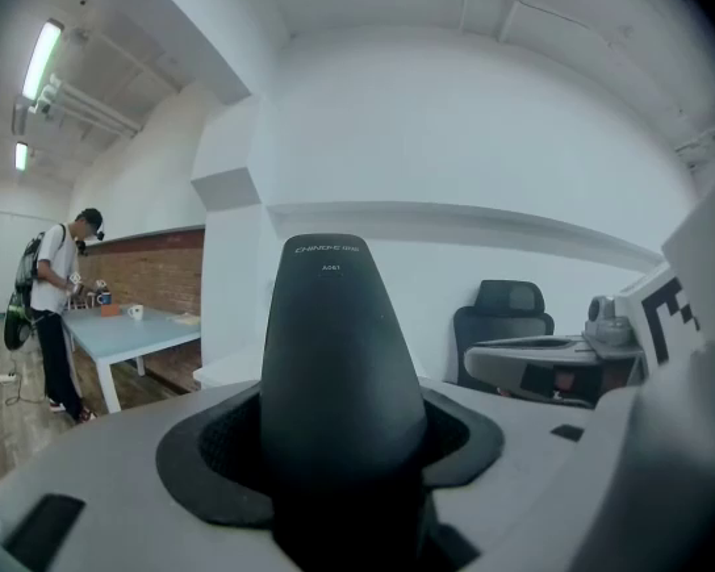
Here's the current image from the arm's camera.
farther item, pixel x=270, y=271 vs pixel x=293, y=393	pixel x=270, y=271
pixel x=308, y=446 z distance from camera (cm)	5.7
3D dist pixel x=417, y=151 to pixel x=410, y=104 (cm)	32.3
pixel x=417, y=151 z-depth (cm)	84.2
